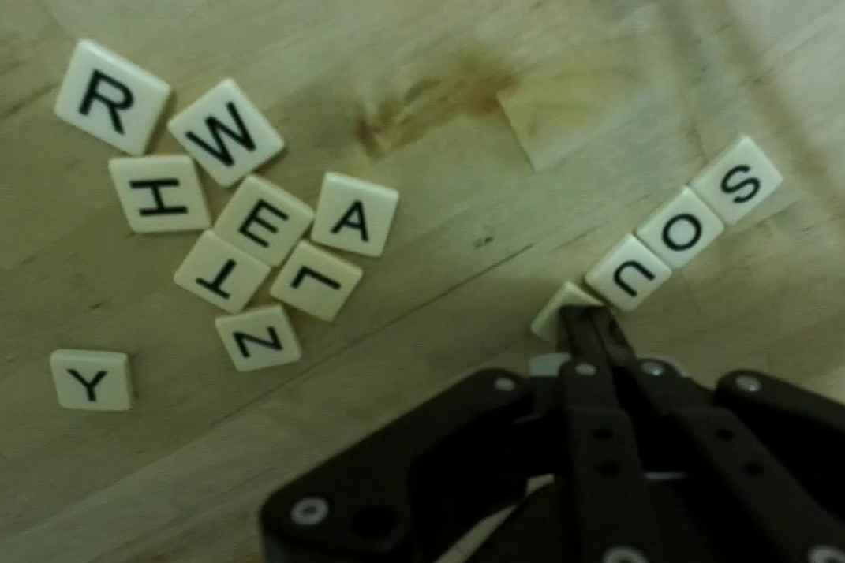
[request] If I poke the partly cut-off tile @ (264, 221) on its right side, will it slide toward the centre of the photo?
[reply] No.
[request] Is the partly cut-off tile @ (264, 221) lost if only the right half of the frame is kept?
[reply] Yes.
